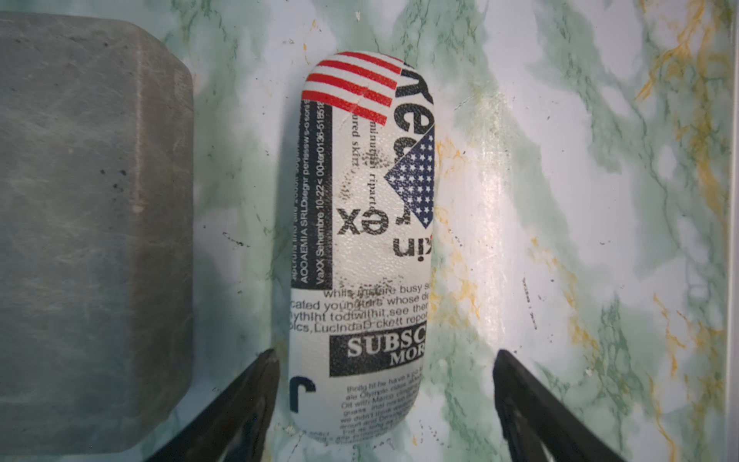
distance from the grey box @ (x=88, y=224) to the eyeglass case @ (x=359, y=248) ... 4 inches
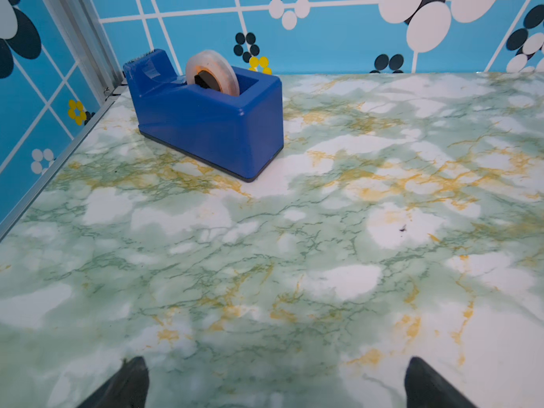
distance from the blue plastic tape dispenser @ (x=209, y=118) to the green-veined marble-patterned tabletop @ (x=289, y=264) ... 5 inches
